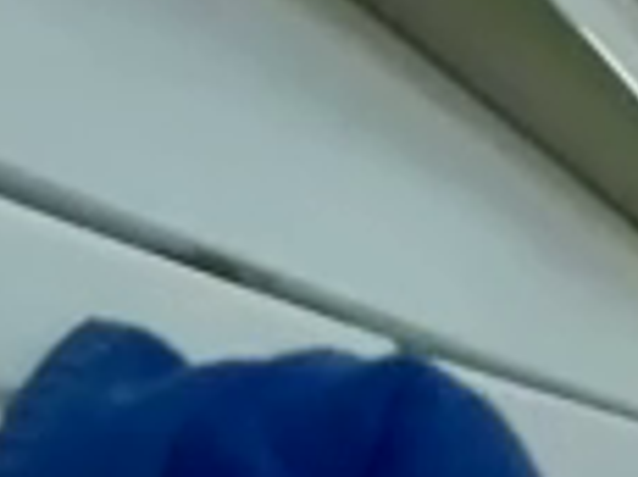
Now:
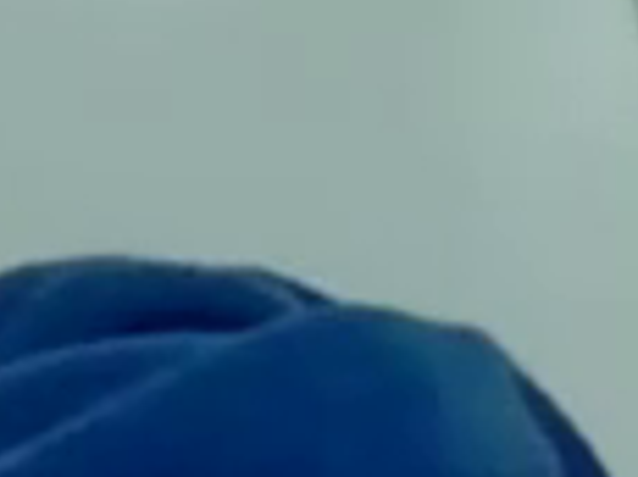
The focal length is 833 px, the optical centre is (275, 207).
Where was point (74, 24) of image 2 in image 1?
out of view
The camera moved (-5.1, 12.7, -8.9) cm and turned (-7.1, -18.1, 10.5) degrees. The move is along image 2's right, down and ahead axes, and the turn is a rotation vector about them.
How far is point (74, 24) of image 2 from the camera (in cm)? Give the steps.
Match in image 1: out of view, so can't triangulate
Depth by eye ~ 12.9 cm
